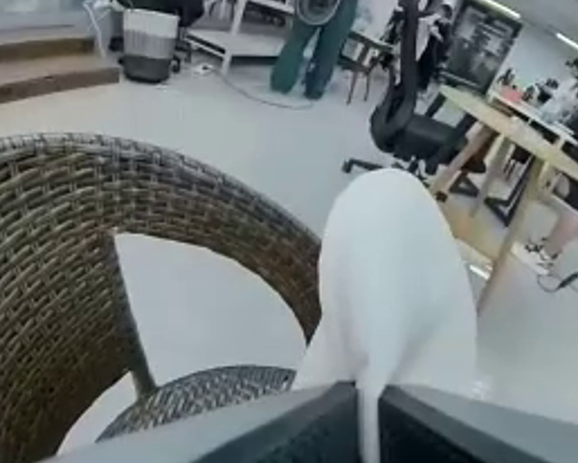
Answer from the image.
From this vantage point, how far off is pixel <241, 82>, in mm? about 2629 millimetres
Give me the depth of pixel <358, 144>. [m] about 2.315 metres
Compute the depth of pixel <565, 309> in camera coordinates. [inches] about 56.2 inches
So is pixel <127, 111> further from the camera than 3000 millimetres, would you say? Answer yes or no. no
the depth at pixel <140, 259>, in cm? about 104.6 centimetres
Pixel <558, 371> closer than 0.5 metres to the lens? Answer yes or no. no
